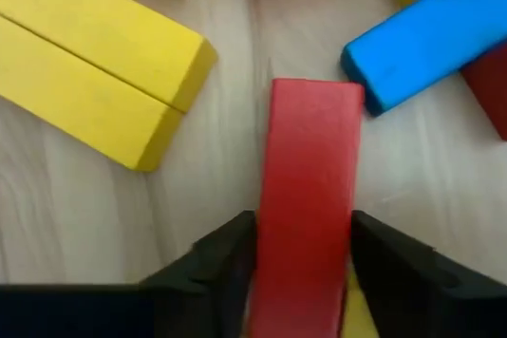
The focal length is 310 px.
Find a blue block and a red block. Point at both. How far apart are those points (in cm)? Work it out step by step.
Blue block: pixel (437, 35), depth ≈ 9.0 cm
Red block: pixel (316, 106), depth ≈ 8.7 cm
Difference across the image ≈ 4.2 cm
Depth difference = 9.0 - 8.7 = 0.3 cm
Total distance = sqrt(difference across the image^2 + depth difference^2) = sqrt(4.2^2 + 0.3^2) = 4.2 cm
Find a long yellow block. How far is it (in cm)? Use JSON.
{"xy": [358, 324], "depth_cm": 10.1}
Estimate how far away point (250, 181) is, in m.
0.11
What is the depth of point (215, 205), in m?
0.11
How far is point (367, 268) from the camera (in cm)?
8.9
